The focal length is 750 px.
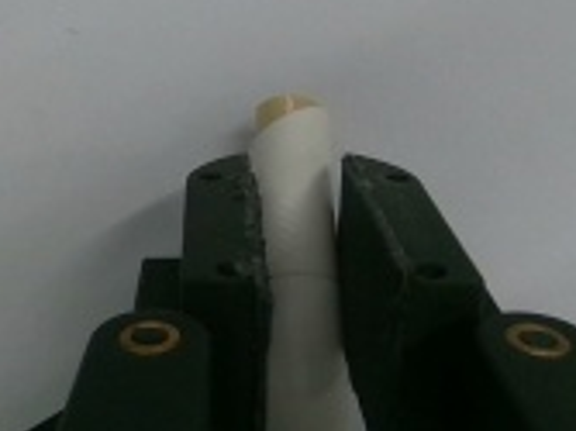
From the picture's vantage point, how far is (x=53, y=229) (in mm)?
116

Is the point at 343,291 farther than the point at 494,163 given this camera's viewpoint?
No

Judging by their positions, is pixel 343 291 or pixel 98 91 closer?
pixel 343 291

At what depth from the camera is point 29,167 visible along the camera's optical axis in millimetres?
119

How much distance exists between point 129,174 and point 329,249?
0.135 ft

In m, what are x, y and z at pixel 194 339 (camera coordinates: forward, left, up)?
(0.069, 0.009, -0.011)

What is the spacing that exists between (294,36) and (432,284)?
71 millimetres

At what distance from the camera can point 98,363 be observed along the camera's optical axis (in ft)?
0.21

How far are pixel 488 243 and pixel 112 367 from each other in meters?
0.07

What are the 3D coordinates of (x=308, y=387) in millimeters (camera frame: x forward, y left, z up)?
(87, -2, -20)

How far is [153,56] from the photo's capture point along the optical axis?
0.13 meters

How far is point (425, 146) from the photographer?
125 millimetres

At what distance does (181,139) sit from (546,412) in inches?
3.03

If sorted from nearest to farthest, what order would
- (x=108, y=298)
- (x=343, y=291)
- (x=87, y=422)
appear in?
(x=87, y=422), (x=343, y=291), (x=108, y=298)

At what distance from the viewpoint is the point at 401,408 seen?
0.07 metres

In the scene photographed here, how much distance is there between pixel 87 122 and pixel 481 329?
0.08 metres

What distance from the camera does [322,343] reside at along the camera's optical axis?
89 mm

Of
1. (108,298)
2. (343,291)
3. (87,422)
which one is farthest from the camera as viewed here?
(108,298)

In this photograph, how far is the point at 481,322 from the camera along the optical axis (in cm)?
7.3

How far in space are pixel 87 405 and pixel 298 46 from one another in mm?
85

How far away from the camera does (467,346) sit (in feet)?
0.24

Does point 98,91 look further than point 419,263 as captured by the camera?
Yes

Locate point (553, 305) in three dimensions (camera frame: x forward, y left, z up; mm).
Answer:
(117, -40, -13)
